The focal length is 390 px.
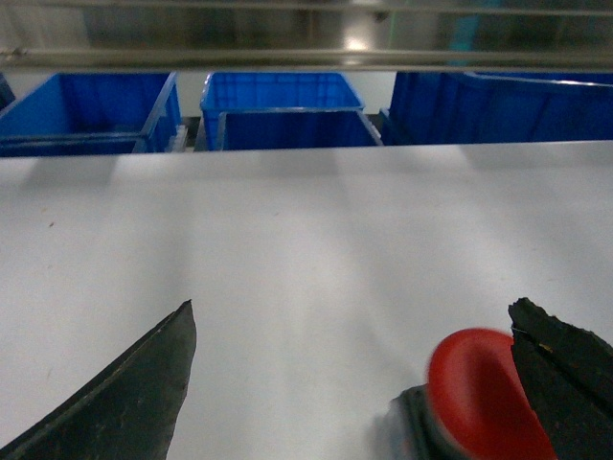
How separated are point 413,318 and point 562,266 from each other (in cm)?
11.0

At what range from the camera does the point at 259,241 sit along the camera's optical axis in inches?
9.40

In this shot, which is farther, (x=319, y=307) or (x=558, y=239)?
(x=558, y=239)

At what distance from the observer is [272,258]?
230mm

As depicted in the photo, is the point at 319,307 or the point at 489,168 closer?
the point at 319,307

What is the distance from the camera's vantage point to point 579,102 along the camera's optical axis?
60.1cm

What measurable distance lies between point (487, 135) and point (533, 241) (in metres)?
0.418

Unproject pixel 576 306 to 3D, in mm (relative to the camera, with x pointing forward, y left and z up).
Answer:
(220, -149, -38)

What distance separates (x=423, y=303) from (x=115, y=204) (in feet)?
0.665

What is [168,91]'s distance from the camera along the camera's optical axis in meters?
1.013

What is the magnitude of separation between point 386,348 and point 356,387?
0.087ft

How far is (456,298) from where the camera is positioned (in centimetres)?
21.9

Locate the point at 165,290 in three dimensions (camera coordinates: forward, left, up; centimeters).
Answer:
(21.1, 8.1, -2.8)

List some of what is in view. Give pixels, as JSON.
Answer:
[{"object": "blue totes", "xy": [278, 110]}]

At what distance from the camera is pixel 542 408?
89 mm

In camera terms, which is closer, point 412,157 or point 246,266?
point 246,266

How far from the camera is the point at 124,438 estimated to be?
0.071m

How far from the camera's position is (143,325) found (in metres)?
0.196
